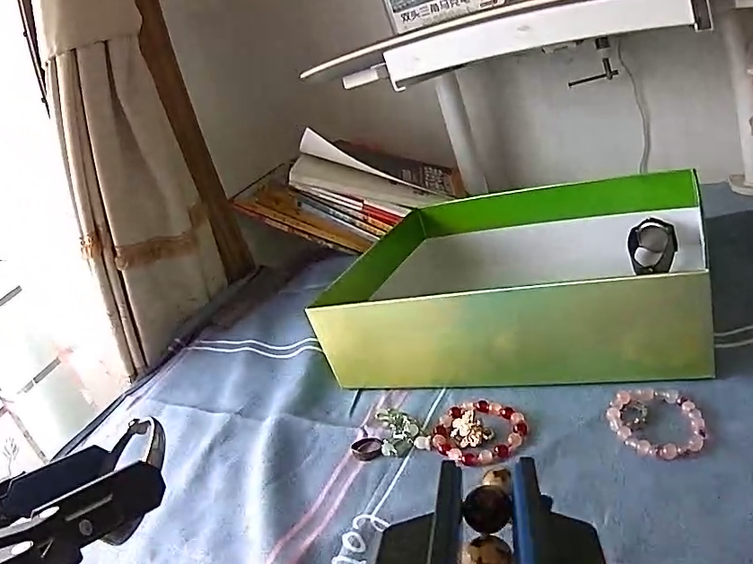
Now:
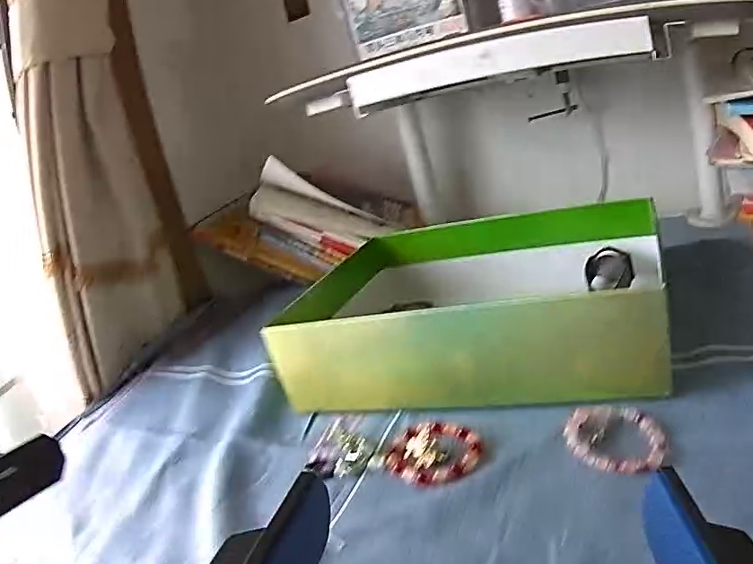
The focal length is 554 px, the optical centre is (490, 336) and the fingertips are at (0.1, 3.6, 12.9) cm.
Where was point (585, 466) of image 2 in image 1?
[628, 450]
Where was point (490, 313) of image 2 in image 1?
[533, 293]
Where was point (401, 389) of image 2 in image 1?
[446, 367]
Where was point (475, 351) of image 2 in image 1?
[519, 331]
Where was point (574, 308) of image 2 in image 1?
[617, 290]
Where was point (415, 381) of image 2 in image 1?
[460, 359]
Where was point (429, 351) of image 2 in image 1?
[473, 330]
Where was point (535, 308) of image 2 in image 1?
[578, 289]
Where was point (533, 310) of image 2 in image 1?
[576, 291]
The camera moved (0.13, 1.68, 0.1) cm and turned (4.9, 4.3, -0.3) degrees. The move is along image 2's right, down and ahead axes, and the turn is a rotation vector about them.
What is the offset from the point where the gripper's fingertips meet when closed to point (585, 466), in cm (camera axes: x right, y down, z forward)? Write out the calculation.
In image 1: (628, 450)
Lens distortion: small
Corrected for the turn = (628, 450) rotated by (-4.9, -4.3, 0.3) degrees = (586, 499)
Disparity in y = 499 - 466 = 33 px
Pixels from centre = 499 - 336 = 163 px
Depth = (focal length × move down - pixels from centre × move ahead) / disparity = (554 × 1.68 - 163 × 0.1) / 33 = (930.72 - 16.3) / 33 = 914.42 / 33 = 27.7 cm
Right of the camera ≈ 4.9 cm
Down from the camera ≈ 6.7 cm
Offset = (right, down, depth) - fingertips = (4.9, 6.7, 27.7) - (0.1, 3.6, 12.9) = (4.8, 3.1, 14.8) cm
Between the fingers? no
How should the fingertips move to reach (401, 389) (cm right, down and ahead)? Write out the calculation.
In image 1: (446, 367)
Lens distortion: small
Corrected for the turn = (446, 367) rotated by (-4.9, -4.3, 0.3) degrees = (403, 415)
Disparity in y = 415 - 389 = 26 px
Pixels from centre = 415 - 336 = 79 px
Depth = (focal length × move down - pixels from centre × move ahead) / disparity = (554 × 1.68 - 79 × 0.1) / 26 = (930.72 - 7.9) / 26 = 922.82 / 26 = 35.5 cm
Right of the camera = (x - centre x) × depth / focal length = (401 - 490) × 35.5 / 554 = -5.7 cm
Down from the camera = (y - centre y) × depth / focal length = (389 - 336) × 35.5 / 554 = 3.4 cm
Offset = (right, down, depth) - fingertips = (-5.7, 3.4, 35.5) - (0.1, 3.6, 12.9) = (-5.8, -0.2, 22.6) cm
Between the fingers? no
